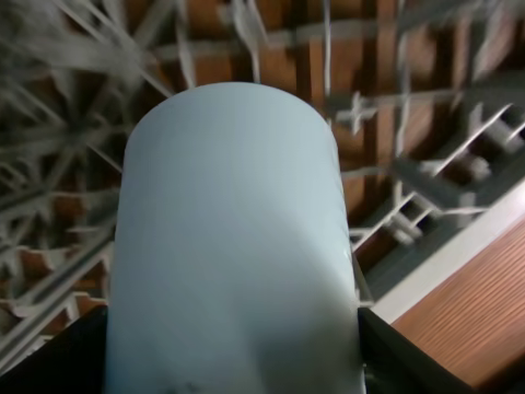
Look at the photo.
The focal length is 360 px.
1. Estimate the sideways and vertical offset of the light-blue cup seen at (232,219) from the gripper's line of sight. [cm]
right: 0.2 cm, then up: 3.3 cm
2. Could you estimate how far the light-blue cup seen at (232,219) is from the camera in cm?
8.0 cm
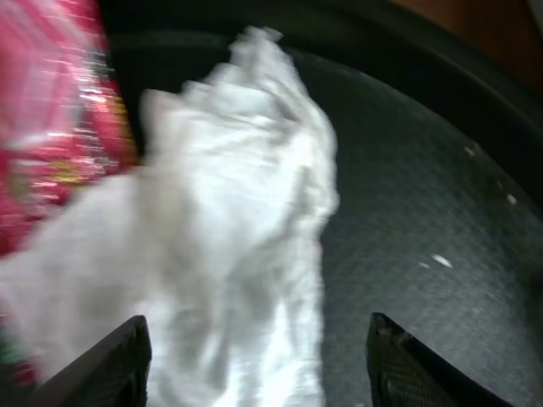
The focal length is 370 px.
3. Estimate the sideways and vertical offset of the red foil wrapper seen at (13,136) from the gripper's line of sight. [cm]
left: 6.8 cm, then up: 4.5 cm
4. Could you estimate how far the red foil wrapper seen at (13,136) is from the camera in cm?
10.2 cm
